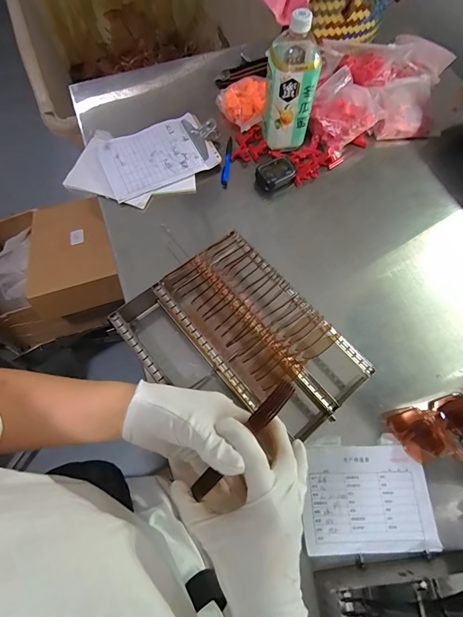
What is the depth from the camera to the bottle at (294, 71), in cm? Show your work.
Opposite edges: (299, 8), (286, 151)
True span parallel to the image plane ≈ 25.5 cm
Span in pixels = sqrt((299 - 286)^2 + (151 - 8)^2) = 144 px
Focal length ≈ 340 px
Depth = focal length * true span / span in pixels = 340 * 25.5 / 144 = 60.2 cm
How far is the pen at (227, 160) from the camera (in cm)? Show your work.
Opposite edges: (230, 137), (223, 188)
True span parallel to the image plane ≈ 10.4 cm
Span in pixels = sqrt((230 - 223)^2 + (188 - 137)^2) = 51 px
Depth = focal length * true span / span in pixels = 340 * 10.4 / 51 = 69.3 cm
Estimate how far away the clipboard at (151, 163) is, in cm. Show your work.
Opposite edges: (109, 185), (212, 143)
True span parallel to the image plane ≈ 21.8 cm
Span in pixels = sqrt((212 - 109)^2 + (185 - 143)^2) = 111 px
Depth = focal length * true span / span in pixels = 340 * 21.8 / 111 = 66.8 cm
